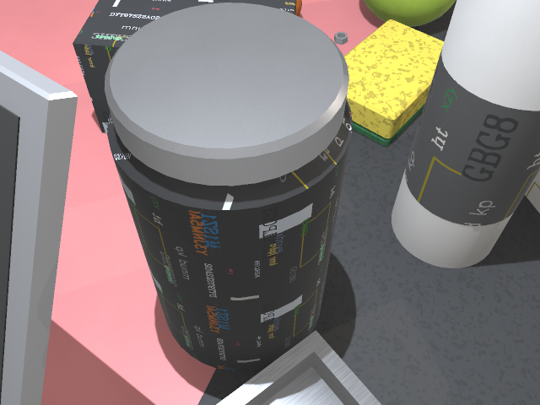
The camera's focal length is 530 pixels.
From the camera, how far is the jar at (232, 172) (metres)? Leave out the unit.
0.145
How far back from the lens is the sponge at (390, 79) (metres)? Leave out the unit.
0.354
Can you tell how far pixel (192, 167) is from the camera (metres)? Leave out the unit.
0.145
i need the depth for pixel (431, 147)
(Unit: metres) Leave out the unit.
0.245
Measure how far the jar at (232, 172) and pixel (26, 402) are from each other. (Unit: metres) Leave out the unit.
0.098
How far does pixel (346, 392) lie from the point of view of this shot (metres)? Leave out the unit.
0.233
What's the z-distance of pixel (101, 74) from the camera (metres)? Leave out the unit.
0.319
